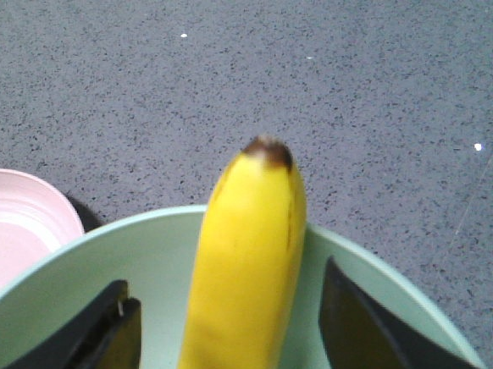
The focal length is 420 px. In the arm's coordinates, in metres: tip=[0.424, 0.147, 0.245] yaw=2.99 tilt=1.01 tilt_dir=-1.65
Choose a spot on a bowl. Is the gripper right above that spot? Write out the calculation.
Bowl: at (147, 249)
Going straight down, the gripper lands at: (240, 343)
Gap right in the image: about -0.039 m
Gap up in the image: about 0.044 m
Image right, in the arm's axes = (cos(yaw), sin(yaw)) = (cos(2.99), sin(2.99)) = (-0.989, 0.151)
Image up, in the arm's axes = (-sin(yaw), cos(yaw)) = (-0.151, -0.989)
Move = gap right * image right + gap up * image up = -0.039 * (-0.989, 0.151) + 0.044 * (-0.151, -0.989) = (0.032, -0.049) m
Goal = tip + move = (0.424, 0.147) + (0.032, -0.049) = (0.456, 0.098) m
Distance to move = sqrt(0.032^2 + (-0.049)^2) = 0.059 m
Lined up (within 0.02 m)? 0.059 >= 0.02, so no
